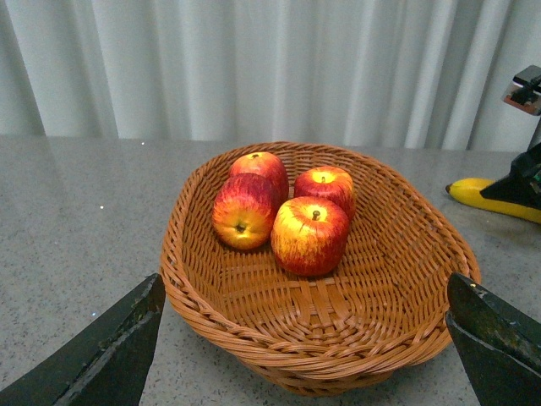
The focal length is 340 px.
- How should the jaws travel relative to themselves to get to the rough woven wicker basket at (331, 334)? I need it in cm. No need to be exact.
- 4 cm to the right; 14 cm down; 9 cm forward.
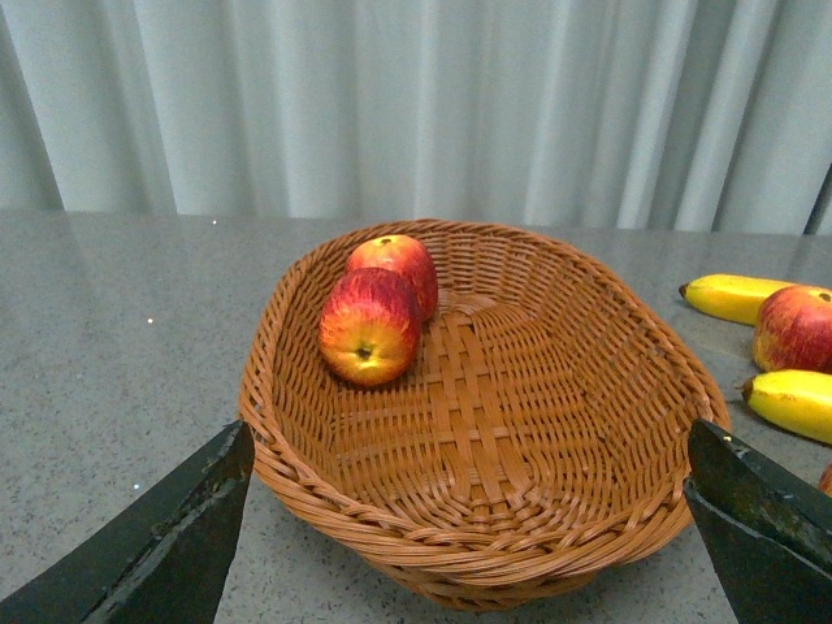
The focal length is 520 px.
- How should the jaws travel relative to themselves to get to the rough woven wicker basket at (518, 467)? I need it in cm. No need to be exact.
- 5 cm to the right; 14 cm down; 13 cm forward.
